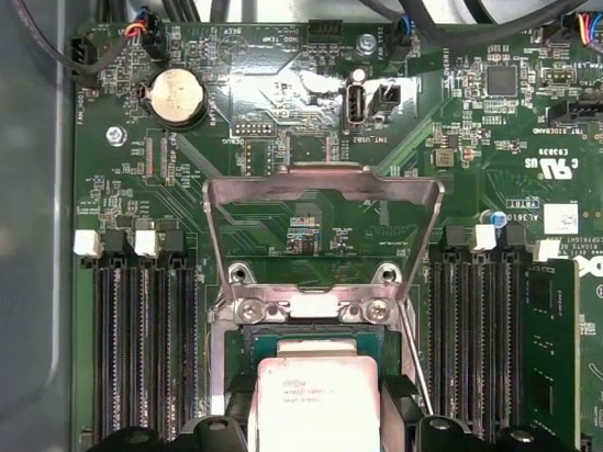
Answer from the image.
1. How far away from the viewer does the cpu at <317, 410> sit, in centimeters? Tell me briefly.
In camera coordinates, the cpu at <317, 410> has a depth of 15.1 centimeters.
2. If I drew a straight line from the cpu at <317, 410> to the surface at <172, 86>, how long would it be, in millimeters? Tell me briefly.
The 3D distance between the cpu at <317, 410> and the surface at <172, 86> comes to 128 millimeters.
